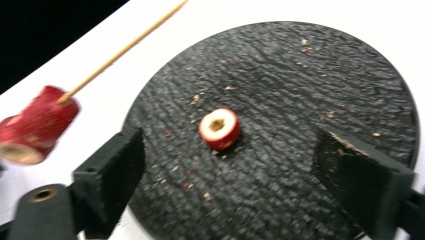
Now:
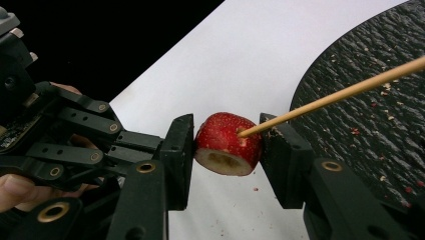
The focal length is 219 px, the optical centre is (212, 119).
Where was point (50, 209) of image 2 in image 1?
on the gripper
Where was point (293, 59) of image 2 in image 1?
[149, 74]
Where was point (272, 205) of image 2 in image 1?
hidden
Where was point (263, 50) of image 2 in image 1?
[129, 65]
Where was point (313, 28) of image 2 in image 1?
[168, 48]
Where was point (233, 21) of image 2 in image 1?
[112, 36]
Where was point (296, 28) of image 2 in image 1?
[157, 47]
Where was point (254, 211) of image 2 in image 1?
hidden
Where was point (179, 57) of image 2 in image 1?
[57, 69]
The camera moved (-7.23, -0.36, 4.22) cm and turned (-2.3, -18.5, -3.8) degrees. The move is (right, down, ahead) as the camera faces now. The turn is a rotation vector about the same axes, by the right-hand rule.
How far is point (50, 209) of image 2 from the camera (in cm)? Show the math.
Match in image 1: it moves with the camera, so can't triangulate
Depth by eye: about 5.5 cm
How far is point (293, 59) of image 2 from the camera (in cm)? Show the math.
Match in image 1: (149, 74)
Lens distortion: small
Corrected for the turn = (149, 74) rotated by (2.3, 18.5, 3.8) degrees = (224, 65)
Disparity in x = 224 - 293 = -69 px
Pixels from centre = 224 - 212 = 12 px
Depth = (focal length * move right - pixels from centre * move ahead) / disparity = (219 * (-7.23) - 12 * 4.22) / (-69) = (-1583.37 - 50.64) / (-69) = -1634.01 / (-69) = 23.7 cm
